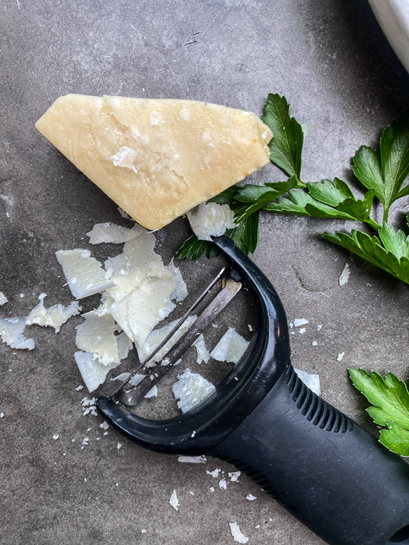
From this photo, how wide is the metal peeler blade near (183, 340)? Roughly is fine.
The physical width of the metal peeler blade near (183, 340) comes out to 1 cm.
Does the cheese crumb near (113, 233) stretch wider than 2 cm? Write 1 for yes and 0 for no.
0
Need to know how long the cheese crumb near (113, 233) is before moving on. Roughly is fine.
End to end, the cheese crumb near (113, 233) spans about 2 cm.
How long is the pale yellow cheese block near (156, 150) physically? Roughly is fine.
Measured along its longest side, the pale yellow cheese block near (156, 150) is about 8 cm.
